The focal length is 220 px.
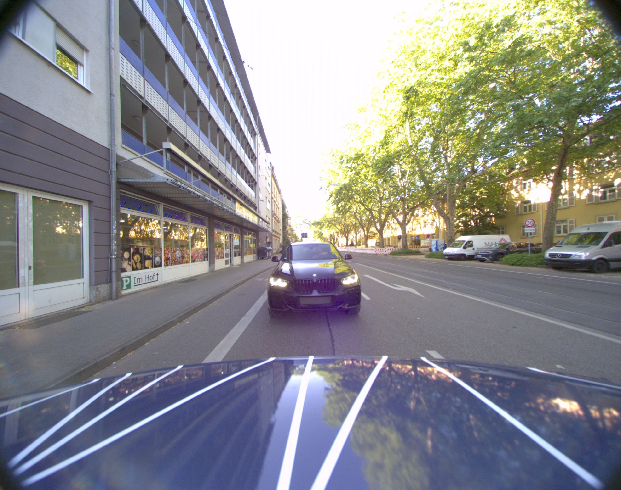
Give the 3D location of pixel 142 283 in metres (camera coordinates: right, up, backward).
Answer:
(-5.38, -1.16, -6.95)

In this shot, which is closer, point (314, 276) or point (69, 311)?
point (314, 276)

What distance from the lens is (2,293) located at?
3.72 m

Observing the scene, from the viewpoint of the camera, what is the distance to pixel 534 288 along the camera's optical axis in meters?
7.63

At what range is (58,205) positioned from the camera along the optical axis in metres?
4.56

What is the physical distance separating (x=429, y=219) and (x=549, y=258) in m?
37.6

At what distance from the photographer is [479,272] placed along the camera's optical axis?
11.9 m

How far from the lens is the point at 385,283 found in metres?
9.19

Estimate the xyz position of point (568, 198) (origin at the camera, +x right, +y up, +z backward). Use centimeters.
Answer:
(2687, 511, -2280)

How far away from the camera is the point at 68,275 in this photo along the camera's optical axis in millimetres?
4795

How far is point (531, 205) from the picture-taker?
1051 inches

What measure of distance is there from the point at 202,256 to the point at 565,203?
35.4m

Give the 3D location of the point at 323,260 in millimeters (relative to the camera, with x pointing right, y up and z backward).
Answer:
(326, -354, -6021)

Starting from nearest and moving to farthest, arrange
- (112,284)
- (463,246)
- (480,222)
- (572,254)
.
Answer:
(112,284) → (572,254) → (463,246) → (480,222)

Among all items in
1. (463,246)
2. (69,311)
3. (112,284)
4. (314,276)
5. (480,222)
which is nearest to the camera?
(314,276)

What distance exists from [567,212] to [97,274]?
36.9 meters

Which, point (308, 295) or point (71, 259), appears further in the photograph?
point (71, 259)

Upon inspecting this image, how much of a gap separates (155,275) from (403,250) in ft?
108

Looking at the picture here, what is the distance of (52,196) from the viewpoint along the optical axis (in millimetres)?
4349

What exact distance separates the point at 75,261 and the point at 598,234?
68.9ft

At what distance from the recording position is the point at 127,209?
743cm

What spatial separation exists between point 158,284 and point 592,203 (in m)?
35.4

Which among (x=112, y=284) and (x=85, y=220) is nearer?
(x=85, y=220)
